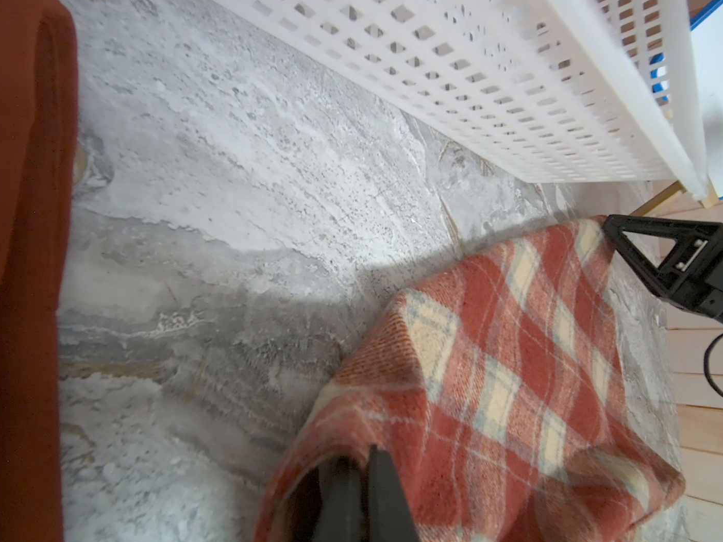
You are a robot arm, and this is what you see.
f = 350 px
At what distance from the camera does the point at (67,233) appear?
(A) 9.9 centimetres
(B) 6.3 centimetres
A
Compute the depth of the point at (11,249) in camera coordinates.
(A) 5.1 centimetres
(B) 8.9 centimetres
B
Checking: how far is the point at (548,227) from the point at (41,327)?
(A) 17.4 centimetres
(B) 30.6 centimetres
B
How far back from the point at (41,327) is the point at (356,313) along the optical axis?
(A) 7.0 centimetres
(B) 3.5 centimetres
A
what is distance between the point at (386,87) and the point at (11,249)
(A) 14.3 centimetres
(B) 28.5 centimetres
A
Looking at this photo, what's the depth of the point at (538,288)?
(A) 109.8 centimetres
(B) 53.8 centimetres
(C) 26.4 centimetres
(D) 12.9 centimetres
C
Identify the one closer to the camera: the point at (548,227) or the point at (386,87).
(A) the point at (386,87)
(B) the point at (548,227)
A
